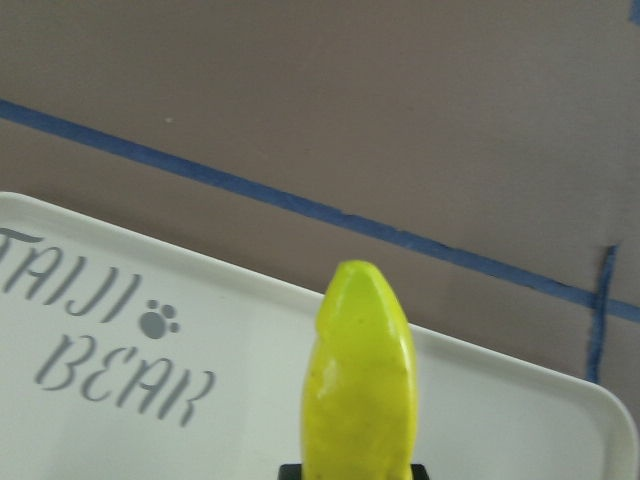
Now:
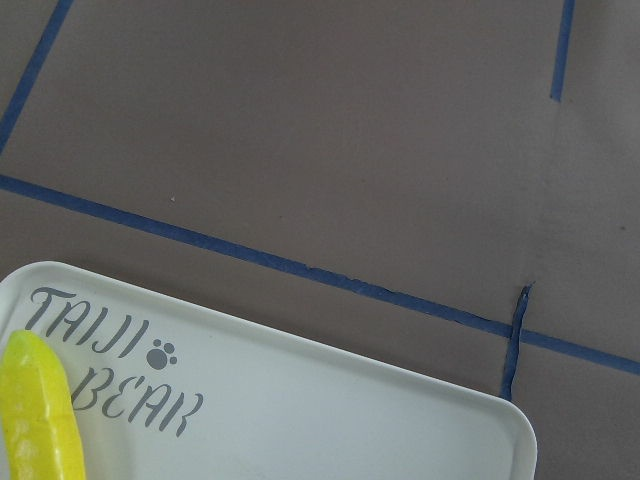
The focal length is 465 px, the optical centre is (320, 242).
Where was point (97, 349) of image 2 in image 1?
[73, 311]
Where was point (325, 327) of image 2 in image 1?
hidden
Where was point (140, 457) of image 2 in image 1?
[129, 454]
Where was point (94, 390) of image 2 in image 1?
[70, 364]
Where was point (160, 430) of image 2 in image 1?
[159, 418]
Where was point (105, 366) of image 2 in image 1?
[84, 333]
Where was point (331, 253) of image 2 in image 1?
[376, 197]
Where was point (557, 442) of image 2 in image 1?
out of view
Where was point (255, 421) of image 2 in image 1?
[281, 408]
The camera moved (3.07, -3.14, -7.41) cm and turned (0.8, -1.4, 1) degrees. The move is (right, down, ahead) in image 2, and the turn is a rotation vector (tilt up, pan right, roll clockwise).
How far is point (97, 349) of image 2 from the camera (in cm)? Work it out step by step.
Match in image 1: (73, 311)
Lens distortion: small
With the camera's turn undone = (73, 311) rotated by (-0.8, 1.4, -1) degrees = (88, 321)
Shift in y = 321 - 349 = -28 px
Pixels from centre = 321 - 242 = 79 px
Depth = (focal length * move down - pixels from centre * move ahead) / shift = (465 * (-3.14) - 79 * (-7.41)) / (-28) = (-1460.1 - (-585.39)) / (-28) = -874.71 / (-28) = 31.2 cm
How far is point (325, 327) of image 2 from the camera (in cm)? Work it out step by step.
Match in image 1: hidden, so can't triangulate
Depth ~ 33.5 cm
